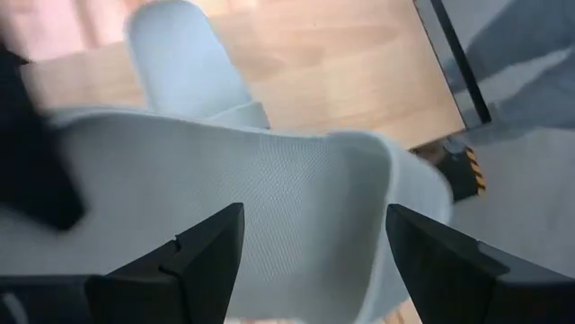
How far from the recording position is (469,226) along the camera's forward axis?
1.40m

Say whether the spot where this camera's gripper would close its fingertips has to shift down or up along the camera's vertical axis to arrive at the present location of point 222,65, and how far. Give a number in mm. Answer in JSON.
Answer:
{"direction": "up", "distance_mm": 112}

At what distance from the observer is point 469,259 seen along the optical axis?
6.5cm

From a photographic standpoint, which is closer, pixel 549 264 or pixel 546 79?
pixel 546 79

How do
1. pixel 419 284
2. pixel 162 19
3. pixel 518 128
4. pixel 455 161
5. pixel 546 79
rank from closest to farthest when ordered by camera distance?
1. pixel 419 284
2. pixel 162 19
3. pixel 546 79
4. pixel 518 128
5. pixel 455 161

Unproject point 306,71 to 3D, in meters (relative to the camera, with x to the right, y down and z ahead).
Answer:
(0.018, -0.097, 0.304)

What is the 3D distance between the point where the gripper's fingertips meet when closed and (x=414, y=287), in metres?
0.04

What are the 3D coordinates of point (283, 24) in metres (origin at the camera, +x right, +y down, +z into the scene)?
(-0.007, -0.149, 0.308)

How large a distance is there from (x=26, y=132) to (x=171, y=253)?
0.175ft

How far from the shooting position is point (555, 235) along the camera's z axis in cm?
145.1

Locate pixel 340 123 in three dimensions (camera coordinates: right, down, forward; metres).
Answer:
(0.052, -0.042, 0.300)

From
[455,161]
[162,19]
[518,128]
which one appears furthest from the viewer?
[455,161]

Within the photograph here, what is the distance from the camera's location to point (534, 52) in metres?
0.70

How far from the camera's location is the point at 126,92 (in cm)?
27.9

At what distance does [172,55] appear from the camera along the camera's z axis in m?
0.28

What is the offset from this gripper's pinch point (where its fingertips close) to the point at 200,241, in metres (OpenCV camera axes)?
(-0.033, 0.000, -0.036)

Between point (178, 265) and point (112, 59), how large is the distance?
0.29 metres

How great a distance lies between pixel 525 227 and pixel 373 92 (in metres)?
1.61

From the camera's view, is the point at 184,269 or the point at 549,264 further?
the point at 549,264

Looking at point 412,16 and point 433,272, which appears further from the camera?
point 412,16

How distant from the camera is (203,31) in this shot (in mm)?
278

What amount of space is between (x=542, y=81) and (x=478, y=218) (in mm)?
919

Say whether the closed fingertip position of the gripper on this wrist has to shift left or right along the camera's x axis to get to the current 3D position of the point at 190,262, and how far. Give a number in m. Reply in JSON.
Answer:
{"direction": "left", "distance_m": 0.032}

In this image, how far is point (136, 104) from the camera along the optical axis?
11.00 inches

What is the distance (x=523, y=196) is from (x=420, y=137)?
156.6 centimetres

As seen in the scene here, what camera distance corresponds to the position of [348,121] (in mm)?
301

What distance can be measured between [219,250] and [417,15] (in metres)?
0.35
